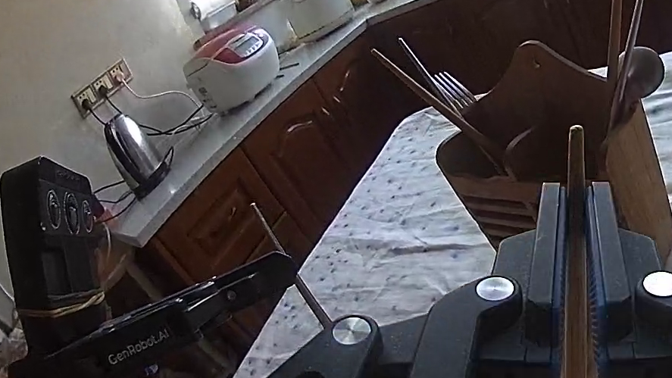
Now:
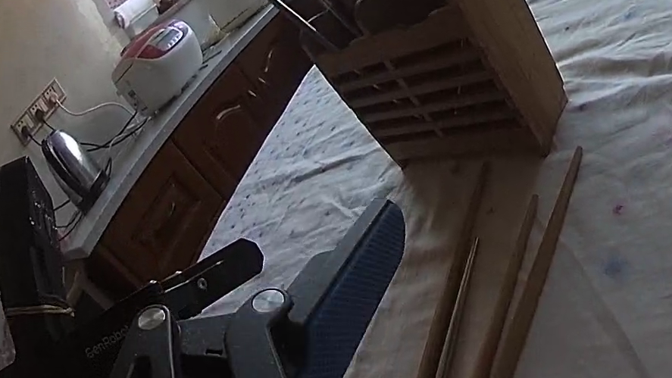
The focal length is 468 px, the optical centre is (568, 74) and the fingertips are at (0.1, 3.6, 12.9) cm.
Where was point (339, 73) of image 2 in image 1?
[473, 195]
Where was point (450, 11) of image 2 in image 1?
[604, 185]
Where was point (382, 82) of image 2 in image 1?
[516, 214]
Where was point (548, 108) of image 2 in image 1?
[661, 250]
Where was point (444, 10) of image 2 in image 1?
[600, 184]
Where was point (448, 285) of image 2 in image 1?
out of view
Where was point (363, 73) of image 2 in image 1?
[499, 202]
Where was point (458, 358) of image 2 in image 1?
out of view
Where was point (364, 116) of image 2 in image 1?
[485, 227]
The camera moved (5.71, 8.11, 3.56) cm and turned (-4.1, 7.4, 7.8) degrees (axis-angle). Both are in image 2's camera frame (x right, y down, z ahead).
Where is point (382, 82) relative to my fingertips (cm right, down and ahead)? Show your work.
Match in image 1: (516, 214)
Lens distortion: small
With the camera's turn undone = (516, 214) rotated by (4.1, -7.4, -7.8) degrees = (473, 191)
Shift in y = 191 - 82 = 109 px
Pixels from centre = 191 - 74 = 117 px
Depth = (focal length · move down - pixels from centre · move ahead) / shift = (468 · 8.11 - 117 · 3.56) / 109 = (3795.48 - 416.52) / 109 = 3378.96 / 109 = 31.0 cm
Right of the camera ≈ -13.1 cm
Down from the camera ≈ 0.5 cm
Offset = (right, down, depth) - fingertips = (-13.1, 0.5, 31.0) - (0.1, 3.6, 12.9) = (-13.2, -3.1, 18.1) cm
Between the fingers? no
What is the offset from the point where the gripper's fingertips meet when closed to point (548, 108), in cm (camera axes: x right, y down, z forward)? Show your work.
Match in image 1: (661, 250)
Lens distortion: too large to triangulate
Estimated depth ≈ 31.3 cm
Right of the camera = (x - centre x) · depth / focal length = (548 - 568) · 31.3 / 468 = -1.3 cm
Down from the camera = (y - centre y) · depth / focal length = (108 - 74) · 31.3 / 468 = 2.3 cm
Offset = (right, down, depth) - fingertips = (-1.3, 2.3, 31.3) - (0.1, 3.6, 12.9) = (-1.4, -1.3, 18.4) cm
Between the fingers? no
